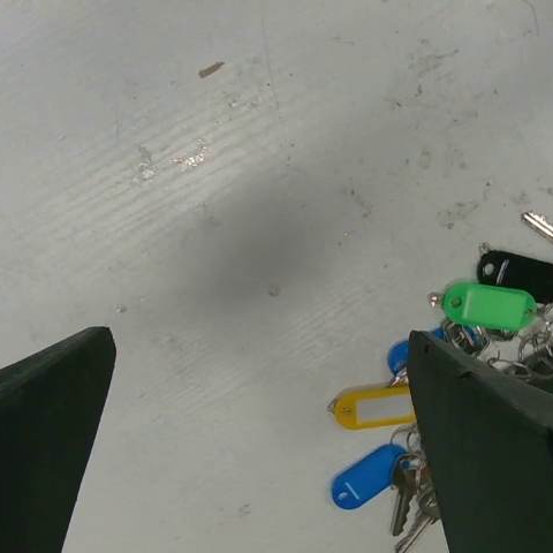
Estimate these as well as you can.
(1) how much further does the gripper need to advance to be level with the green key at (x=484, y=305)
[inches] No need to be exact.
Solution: 3
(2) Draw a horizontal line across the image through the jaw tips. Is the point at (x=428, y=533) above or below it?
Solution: below
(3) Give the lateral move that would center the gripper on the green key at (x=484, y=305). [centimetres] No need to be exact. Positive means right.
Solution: +11
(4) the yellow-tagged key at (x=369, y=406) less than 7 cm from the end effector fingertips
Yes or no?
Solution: no
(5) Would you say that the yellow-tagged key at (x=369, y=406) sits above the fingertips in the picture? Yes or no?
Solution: no
